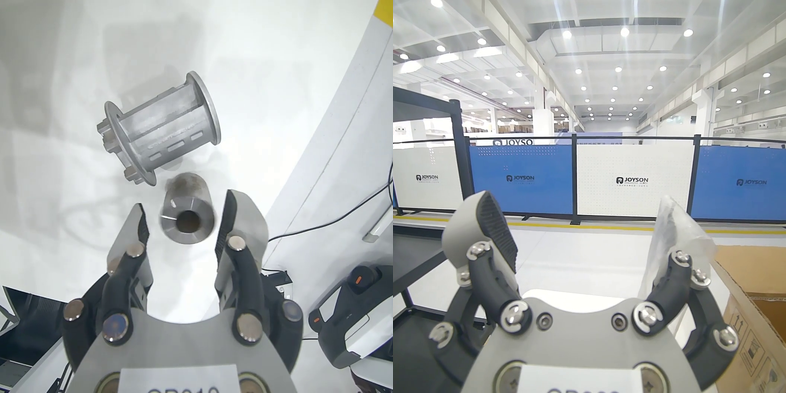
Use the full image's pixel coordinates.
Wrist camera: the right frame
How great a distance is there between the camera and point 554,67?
28.335 ft

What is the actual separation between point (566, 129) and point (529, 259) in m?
9.392

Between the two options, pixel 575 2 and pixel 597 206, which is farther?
pixel 575 2

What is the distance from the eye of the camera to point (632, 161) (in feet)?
7.265

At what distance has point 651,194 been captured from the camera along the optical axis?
2.301 metres

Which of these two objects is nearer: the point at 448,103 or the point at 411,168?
the point at 448,103

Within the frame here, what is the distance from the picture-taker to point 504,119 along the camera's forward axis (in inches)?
374.51

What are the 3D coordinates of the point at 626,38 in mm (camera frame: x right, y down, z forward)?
(1320, -5735, 6209)

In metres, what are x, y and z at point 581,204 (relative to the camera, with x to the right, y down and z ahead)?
(-0.104, 0.108, 2.397)

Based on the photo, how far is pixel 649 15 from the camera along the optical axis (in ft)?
16.455

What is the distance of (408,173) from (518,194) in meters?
1.713

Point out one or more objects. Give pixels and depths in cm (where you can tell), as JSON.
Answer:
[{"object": "open cardboard box", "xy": [768, 267], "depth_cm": 29.9}, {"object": "clear plastic bag", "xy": [683, 226]}]

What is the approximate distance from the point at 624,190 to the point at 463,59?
8.956 meters

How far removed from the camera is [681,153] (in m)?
2.153

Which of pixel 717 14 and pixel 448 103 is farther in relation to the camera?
pixel 717 14

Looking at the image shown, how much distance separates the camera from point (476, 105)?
891.9 centimetres

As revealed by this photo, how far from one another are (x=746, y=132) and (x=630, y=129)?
17.166 ft

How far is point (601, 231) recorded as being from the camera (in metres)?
2.255
